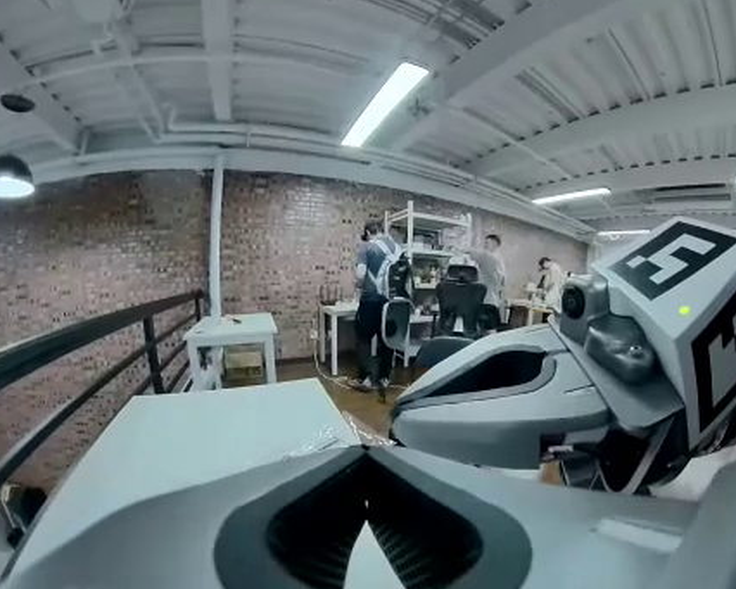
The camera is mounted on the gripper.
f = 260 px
Q: table visible?
A: yes
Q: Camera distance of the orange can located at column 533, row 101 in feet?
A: I don't see the orange can anywhere in the frame.
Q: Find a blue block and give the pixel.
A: I can't find the blue block in this picture.
